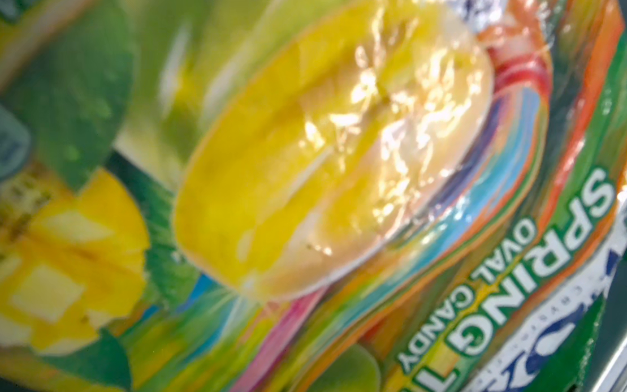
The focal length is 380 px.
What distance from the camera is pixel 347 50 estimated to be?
0.05 meters

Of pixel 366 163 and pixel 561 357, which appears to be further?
pixel 561 357

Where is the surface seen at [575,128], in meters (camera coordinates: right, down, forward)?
(0.047, -0.011, 0.064)

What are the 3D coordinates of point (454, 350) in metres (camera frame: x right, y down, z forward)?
(0.027, 0.028, 0.069)

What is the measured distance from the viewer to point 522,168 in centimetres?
6.2

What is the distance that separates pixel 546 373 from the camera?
3.09 inches

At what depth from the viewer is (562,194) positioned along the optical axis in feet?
0.22

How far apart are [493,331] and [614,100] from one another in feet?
0.15

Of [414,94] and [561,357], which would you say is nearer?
[414,94]

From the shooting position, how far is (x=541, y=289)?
0.231ft

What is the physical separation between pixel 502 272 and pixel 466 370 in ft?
0.07

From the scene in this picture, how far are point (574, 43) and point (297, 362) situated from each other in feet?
0.22

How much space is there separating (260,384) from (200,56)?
4.8 cm

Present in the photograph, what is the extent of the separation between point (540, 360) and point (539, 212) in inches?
1.32

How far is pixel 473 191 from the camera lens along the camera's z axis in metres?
0.06

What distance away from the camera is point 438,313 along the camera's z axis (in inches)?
2.61

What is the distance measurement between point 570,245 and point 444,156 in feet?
0.12

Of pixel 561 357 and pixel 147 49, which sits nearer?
pixel 147 49

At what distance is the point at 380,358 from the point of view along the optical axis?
66mm

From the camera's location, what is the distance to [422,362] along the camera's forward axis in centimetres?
6.8

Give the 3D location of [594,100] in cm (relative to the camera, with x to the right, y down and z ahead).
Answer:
(5.1, -1.6, 6.4)
